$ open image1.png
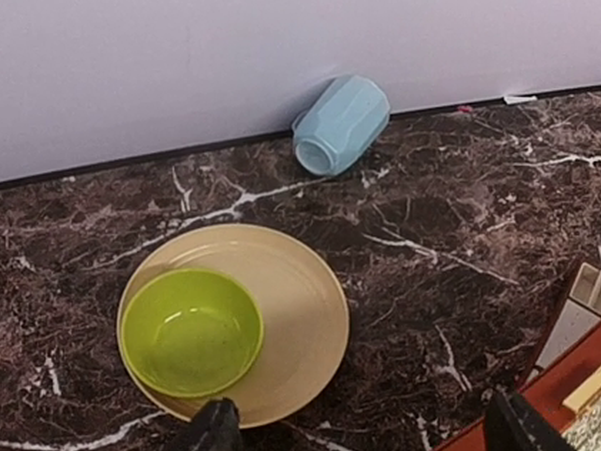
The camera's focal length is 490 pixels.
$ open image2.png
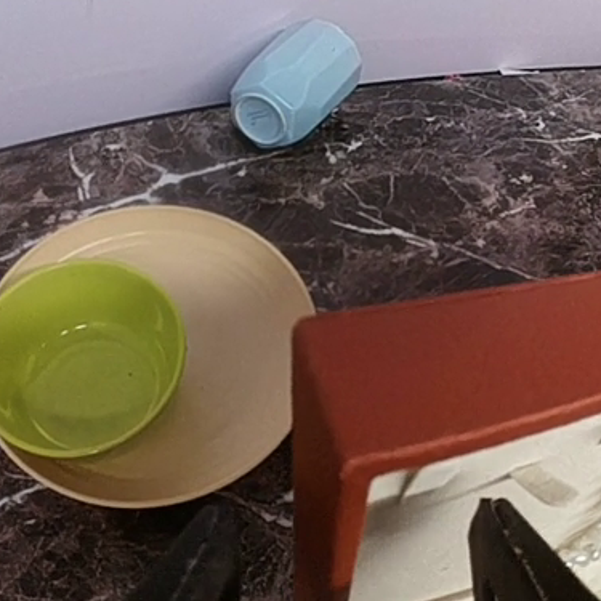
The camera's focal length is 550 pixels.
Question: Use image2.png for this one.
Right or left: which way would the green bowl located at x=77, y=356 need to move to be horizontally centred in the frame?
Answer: right

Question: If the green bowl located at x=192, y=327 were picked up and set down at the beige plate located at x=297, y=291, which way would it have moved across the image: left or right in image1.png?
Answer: right

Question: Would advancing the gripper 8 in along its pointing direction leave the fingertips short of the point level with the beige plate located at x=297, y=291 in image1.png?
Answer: yes

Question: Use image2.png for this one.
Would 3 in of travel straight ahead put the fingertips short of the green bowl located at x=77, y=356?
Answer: yes

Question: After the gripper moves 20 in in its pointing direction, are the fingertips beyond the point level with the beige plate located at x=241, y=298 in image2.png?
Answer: yes

